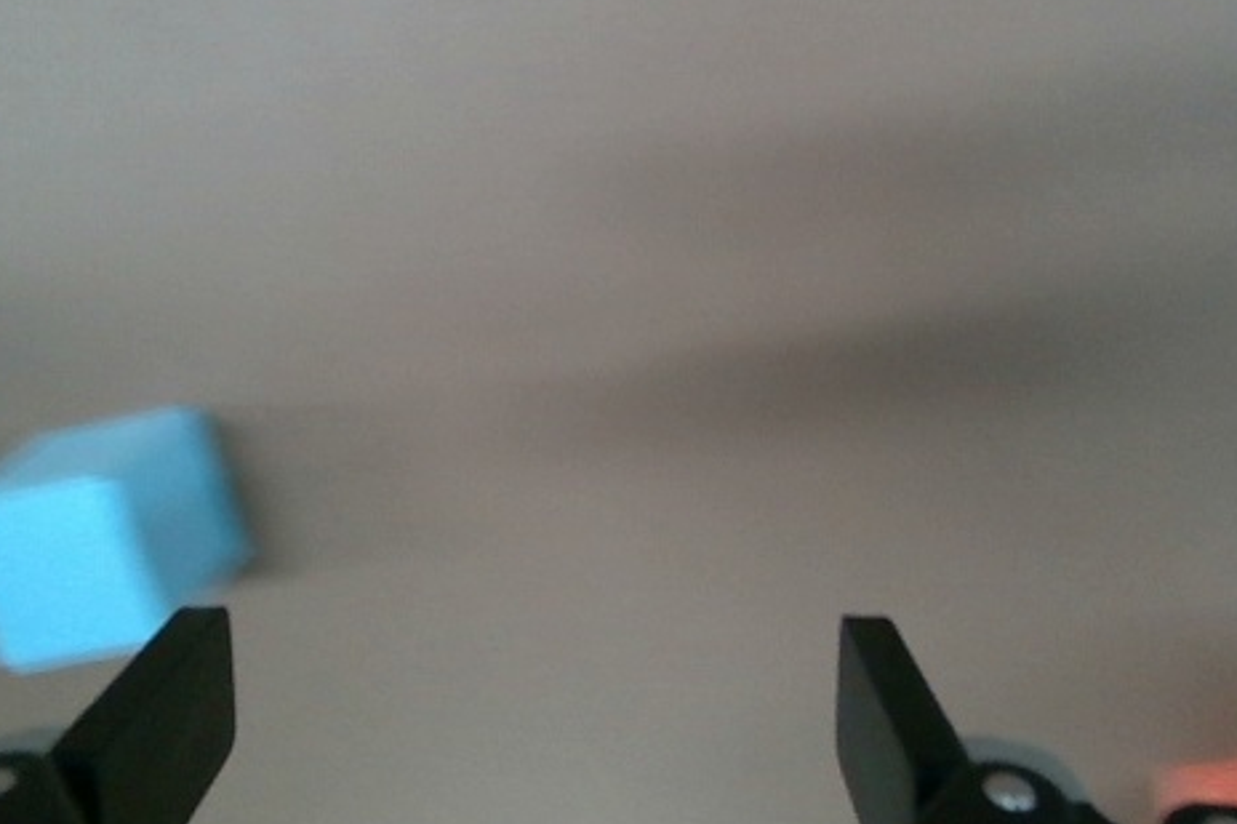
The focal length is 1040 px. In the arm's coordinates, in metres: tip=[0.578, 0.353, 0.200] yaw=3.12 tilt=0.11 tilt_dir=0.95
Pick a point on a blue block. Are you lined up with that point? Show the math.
Blue block: pixel (83, 537)
Where the gripper would land: (611, 311)
Error right in the picture ~ -0.166 m
Error up in the picture ~ -0.059 m
Picture right, in the arm's axes = (cos(yaw), sin(yaw)) = (cos(3.12), sin(3.12)) = (-1.000, 0.022)
Picture up, in the arm's axes = (-sin(yaw), cos(yaw)) = (-0.022, -1.000)
Move = error right * picture right + error up * picture up = -0.166 * (-1.000, 0.022) + (-0.059) * (-0.022, -1.000) = (0.167, 0.055) m
New position = tip + move = (0.578, 0.353) + (0.167, 0.055) = (0.745, 0.408) m
Length of the move = sqrt(0.167**2 + 0.055**2) = 0.176 m
Lined up (within 0.02 m)? 0.176 >= 0.02, so no
